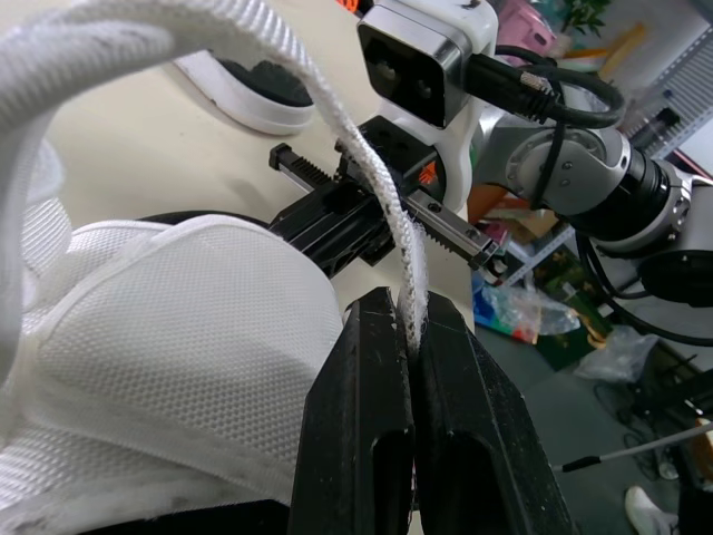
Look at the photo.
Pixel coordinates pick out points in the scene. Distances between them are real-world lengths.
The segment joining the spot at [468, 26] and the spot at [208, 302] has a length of 4.9 in.
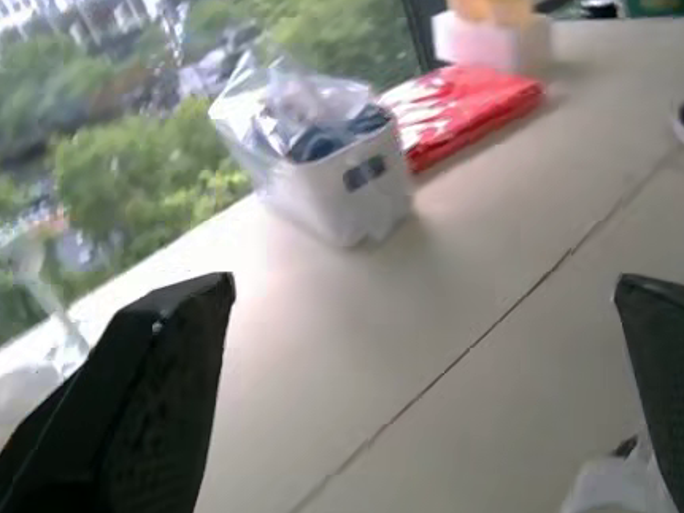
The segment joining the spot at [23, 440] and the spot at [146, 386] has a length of 0.5 in.
